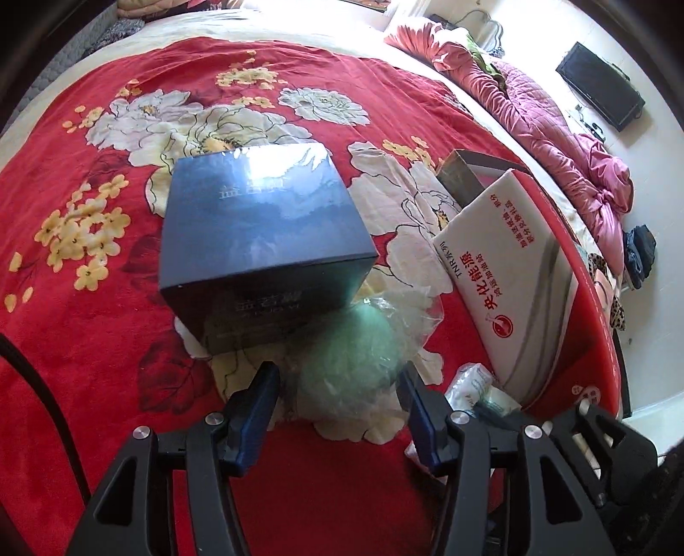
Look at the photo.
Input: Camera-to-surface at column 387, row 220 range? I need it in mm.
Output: 181
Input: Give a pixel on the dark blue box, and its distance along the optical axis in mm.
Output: column 261, row 240, 82 mm
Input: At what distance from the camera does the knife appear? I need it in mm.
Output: No knife in view
